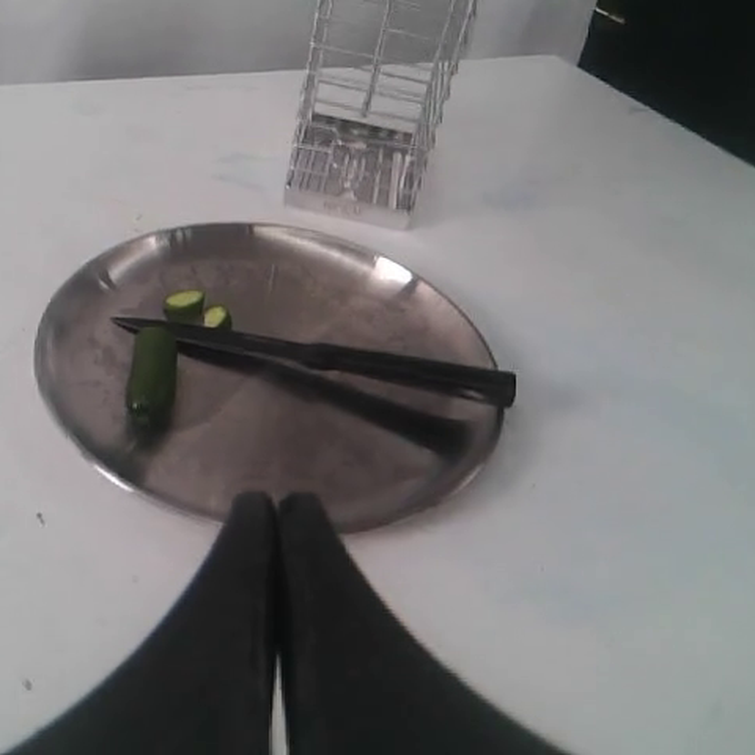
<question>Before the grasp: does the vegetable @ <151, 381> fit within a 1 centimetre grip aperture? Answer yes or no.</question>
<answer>no</answer>
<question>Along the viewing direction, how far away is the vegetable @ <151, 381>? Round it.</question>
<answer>around 39 centimetres</answer>
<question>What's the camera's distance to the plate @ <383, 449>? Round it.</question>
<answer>around 40 centimetres</answer>
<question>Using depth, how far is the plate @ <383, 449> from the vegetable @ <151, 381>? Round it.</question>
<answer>around 12 centimetres</answer>
